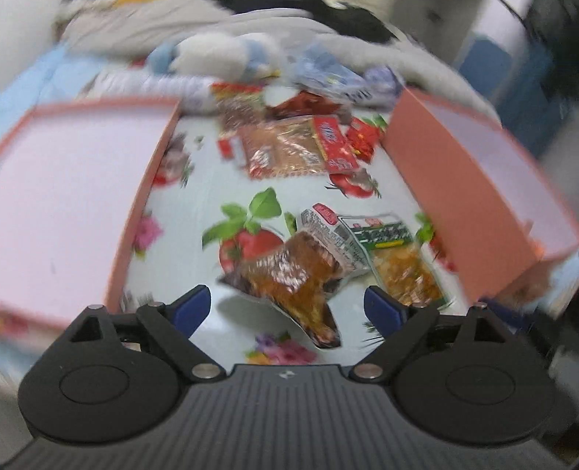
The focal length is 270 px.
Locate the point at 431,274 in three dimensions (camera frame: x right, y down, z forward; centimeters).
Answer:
(16.2, 4.7, 28.3)

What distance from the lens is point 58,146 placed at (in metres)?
0.288

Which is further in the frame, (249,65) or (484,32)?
(484,32)

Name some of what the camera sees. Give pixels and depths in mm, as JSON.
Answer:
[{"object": "brown snack packet", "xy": [292, 277], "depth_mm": 200}, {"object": "fruit-print cloth", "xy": [201, 193], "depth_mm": 301}]

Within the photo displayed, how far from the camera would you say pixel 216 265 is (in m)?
0.251

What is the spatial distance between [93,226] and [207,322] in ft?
0.535

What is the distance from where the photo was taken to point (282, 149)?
1.203 ft

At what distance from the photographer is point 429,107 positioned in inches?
16.28

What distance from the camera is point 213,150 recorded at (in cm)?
35.1

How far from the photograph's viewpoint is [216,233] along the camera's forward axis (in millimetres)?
272

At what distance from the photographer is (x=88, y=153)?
0.294 meters

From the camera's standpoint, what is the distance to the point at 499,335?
0.222 ft

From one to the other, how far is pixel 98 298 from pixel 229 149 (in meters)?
0.252

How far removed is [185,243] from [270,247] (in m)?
0.085

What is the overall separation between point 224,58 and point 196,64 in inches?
1.77

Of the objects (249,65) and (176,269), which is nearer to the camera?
(176,269)

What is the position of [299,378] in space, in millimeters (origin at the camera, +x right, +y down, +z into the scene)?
(2, 34, 59)

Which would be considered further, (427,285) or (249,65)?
(249,65)
